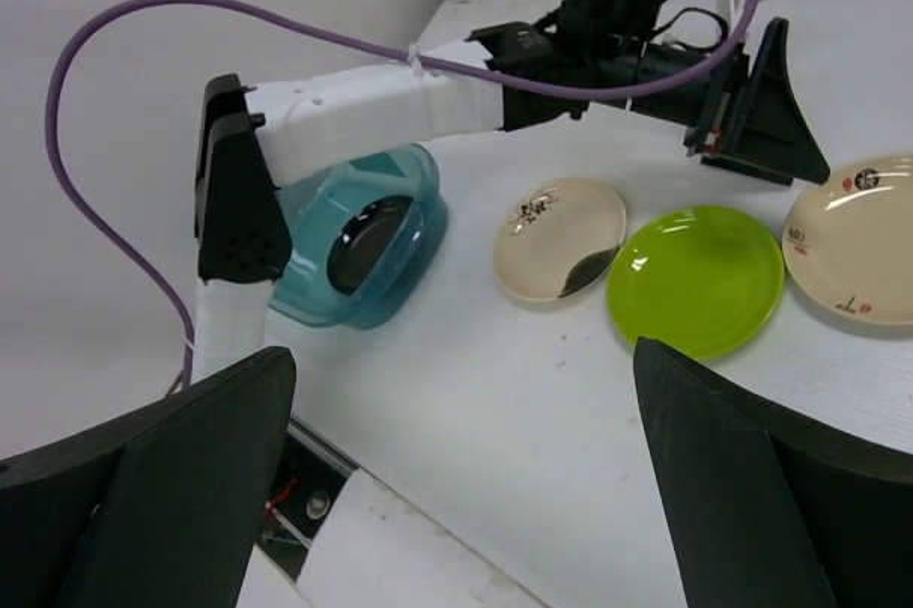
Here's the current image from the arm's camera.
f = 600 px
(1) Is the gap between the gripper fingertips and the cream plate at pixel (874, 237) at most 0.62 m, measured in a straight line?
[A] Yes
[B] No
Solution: [A]
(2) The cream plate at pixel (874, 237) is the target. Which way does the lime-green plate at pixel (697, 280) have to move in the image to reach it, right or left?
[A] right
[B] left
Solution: [A]
